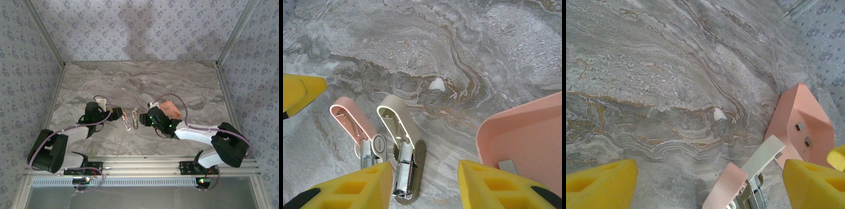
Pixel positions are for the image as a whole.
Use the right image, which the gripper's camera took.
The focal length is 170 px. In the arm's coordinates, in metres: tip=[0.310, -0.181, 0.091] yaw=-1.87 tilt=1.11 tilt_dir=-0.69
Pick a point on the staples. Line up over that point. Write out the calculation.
Staples: at (800, 127)
Going straight down, the gripper lands at: (656, 181)
Offset right in the picture ≈ 0.280 m
Offset up in the picture ≈ 0.119 m
Picture right, in the arm's axes = (cos(yaw), sin(yaw)) = (cos(-1.87), sin(-1.87)) = (-0.295, -0.956)
Picture up, in the arm's axes = (-sin(yaw), cos(yaw)) = (0.956, -0.295)
Move = offset right * picture right + offset up * picture up = 0.280 * (-0.295, -0.956) + 0.119 * (0.956, -0.295) = (0.031, -0.303) m
Goal = tip + move = (0.310, -0.181) + (0.031, -0.303) = (0.341, -0.484) m
Length of the move = sqrt(0.031^2 + (-0.303)^2) = 0.305 m
Lined up already (within 0.02 m)? 0.305 >= 0.02, so no
